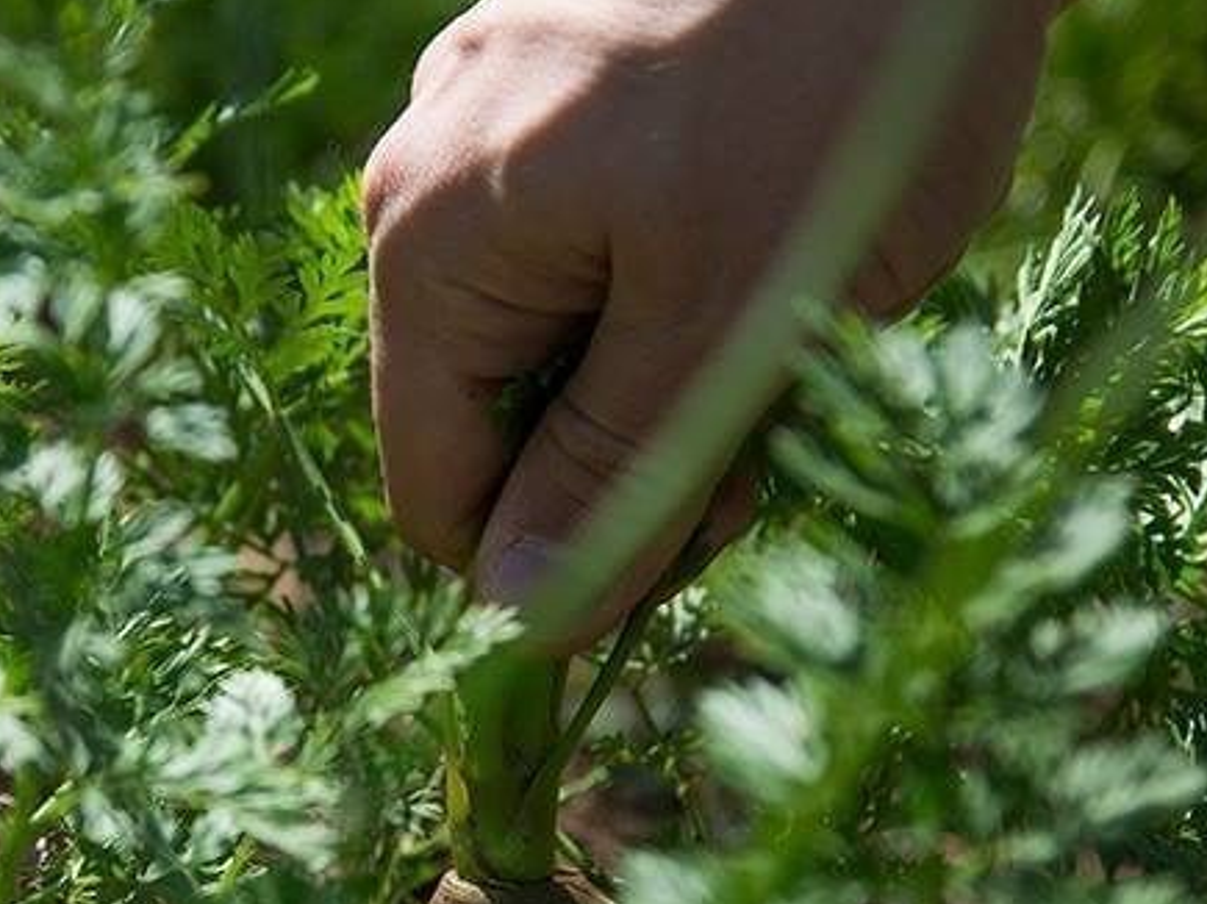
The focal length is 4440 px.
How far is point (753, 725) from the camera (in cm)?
65.0
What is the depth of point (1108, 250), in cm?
86.9
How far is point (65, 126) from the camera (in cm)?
72.5
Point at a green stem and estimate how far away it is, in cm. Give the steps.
Position in the image: (506, 766)
Endpoints: (500, 880), (514, 647)
Apparent span = √((514 − 500)² + (880 − 647)²) = 233 px
Real span ≈ 4.5 cm
Distance = focal length × real span ÷ apparent span = 4440 × 4.5 ÷ 233 = 85.8 cm
